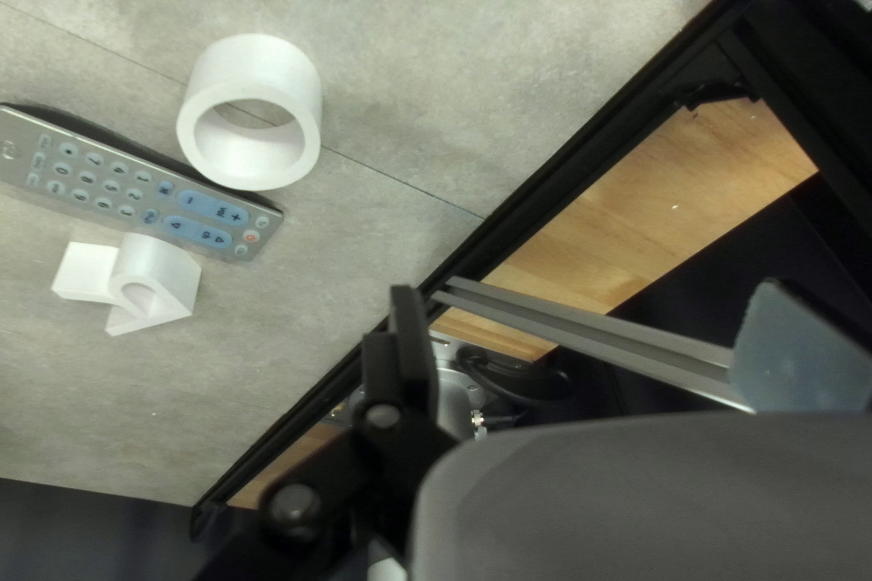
Input: Suppose two grippers wait at opposite side edges of the image. Which one, right or left, has the longer reach to the white bracket?
Output: right
Input: Which direction, left or right, in the image should the remote be carried to place it onto the white tape roll?
Output: right
Input: As a diptych made by cutting this image in two, which panel shows the remote, left or right?
Output: left
Input: For someone facing the lens head-on, which arm, right or left, would have to reach across their body to touch the white bracket?
Output: left
